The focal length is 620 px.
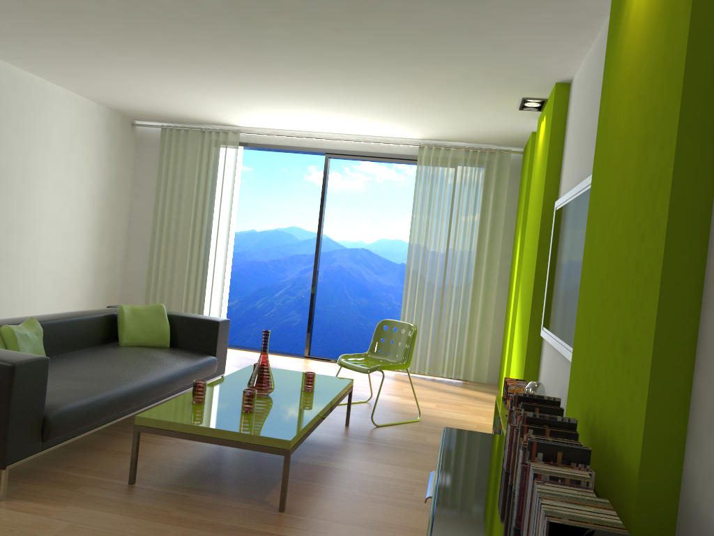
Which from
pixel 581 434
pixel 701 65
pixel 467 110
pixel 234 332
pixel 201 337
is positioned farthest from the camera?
pixel 234 332

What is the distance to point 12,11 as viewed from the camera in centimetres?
412

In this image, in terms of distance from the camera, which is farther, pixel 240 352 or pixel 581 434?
pixel 240 352

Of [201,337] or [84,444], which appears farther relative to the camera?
[201,337]

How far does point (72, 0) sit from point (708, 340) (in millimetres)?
3922

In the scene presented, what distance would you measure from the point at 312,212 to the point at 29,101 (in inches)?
313

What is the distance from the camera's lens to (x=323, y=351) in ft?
44.3

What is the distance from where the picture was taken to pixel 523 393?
2.23 meters

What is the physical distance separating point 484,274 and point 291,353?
8.16ft

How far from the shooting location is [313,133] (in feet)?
23.7

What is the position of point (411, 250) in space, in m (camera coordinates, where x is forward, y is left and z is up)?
(6.98, -0.62, 0.20)

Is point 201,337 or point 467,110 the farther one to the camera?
point 467,110

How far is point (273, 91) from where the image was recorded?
5.50m

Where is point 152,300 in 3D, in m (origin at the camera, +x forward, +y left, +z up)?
(7.49, 2.48, -0.39)

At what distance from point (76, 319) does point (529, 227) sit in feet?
11.8

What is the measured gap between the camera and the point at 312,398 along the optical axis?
12.6 ft

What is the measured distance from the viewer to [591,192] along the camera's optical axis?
262 centimetres

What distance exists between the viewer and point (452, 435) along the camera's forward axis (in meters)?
2.46

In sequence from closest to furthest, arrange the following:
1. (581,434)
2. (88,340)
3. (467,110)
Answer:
(581,434) → (88,340) → (467,110)

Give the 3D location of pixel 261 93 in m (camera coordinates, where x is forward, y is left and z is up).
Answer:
(5.62, 0.86, 1.58)

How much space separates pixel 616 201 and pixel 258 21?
262 cm

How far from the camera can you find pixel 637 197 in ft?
6.15

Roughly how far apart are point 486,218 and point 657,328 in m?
5.35
